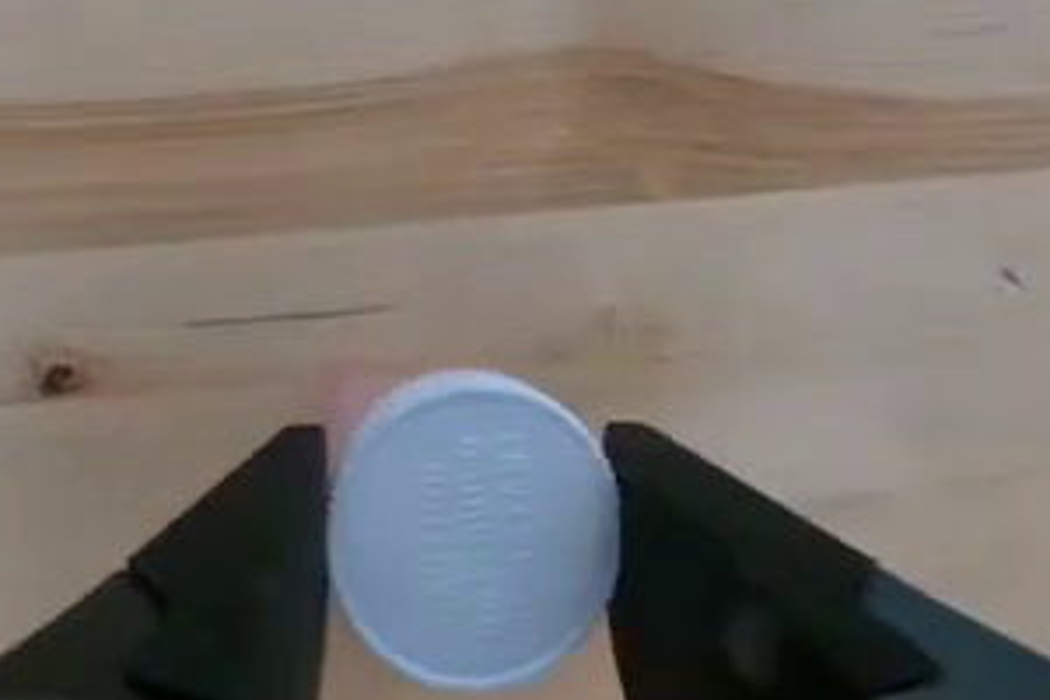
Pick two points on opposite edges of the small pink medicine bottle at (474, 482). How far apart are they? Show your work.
Actual span ≈ 2.7 cm
Opposite edges: (474, 369), (474, 687)
Span in pixels = 687 − 369 = 318 px
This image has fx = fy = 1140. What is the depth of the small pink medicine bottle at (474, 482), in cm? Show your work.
Distance from the camera = focal length × actual span ÷ span in pixels = 1140 × 2.7 ÷ 318 = 9.7 cm
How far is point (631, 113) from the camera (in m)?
0.160
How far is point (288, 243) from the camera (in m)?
0.157
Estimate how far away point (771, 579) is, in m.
0.073
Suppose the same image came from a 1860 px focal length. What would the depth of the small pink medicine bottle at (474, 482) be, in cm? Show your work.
Distance from the camera = focal length × actual span ÷ span in pixels = 1860 × 2.7 ÷ 318 = 15.8 cm
